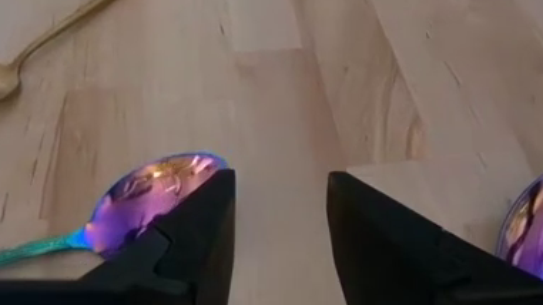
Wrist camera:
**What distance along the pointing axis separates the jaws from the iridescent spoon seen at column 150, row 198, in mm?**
64

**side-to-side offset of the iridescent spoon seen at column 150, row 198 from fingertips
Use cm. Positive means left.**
4.9

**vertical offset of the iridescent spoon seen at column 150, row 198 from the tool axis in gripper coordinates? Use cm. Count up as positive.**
-3.7

